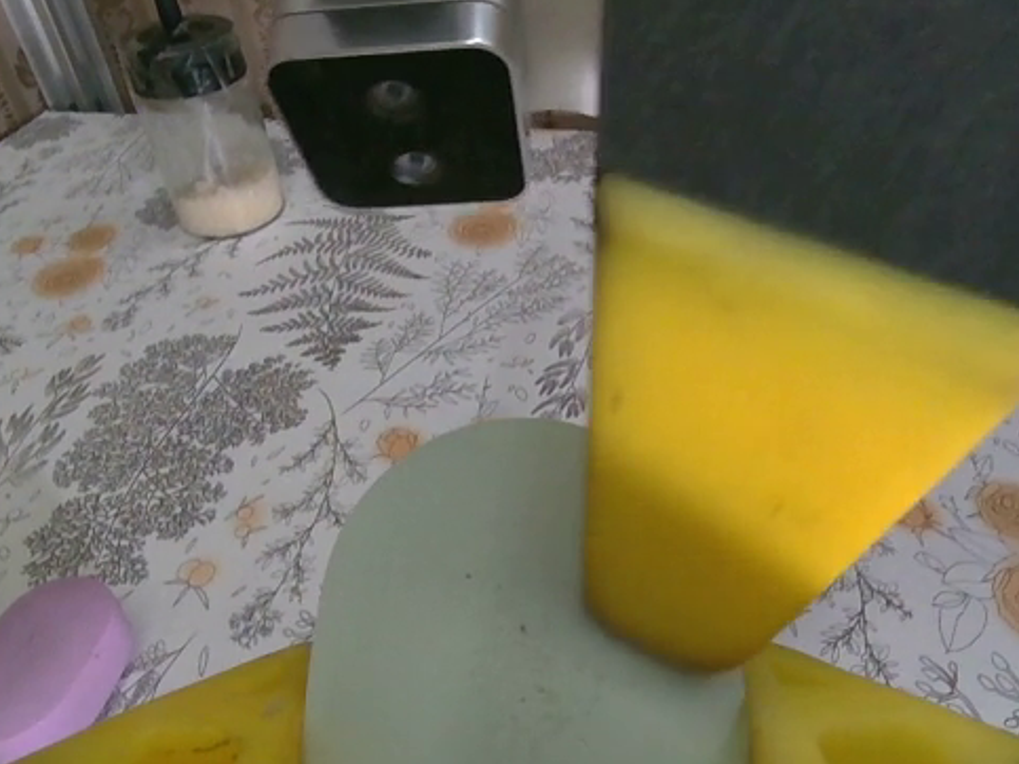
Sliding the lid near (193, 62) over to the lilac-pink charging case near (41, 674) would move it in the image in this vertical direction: down.
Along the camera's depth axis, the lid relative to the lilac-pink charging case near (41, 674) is farther.
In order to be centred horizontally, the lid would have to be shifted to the right.
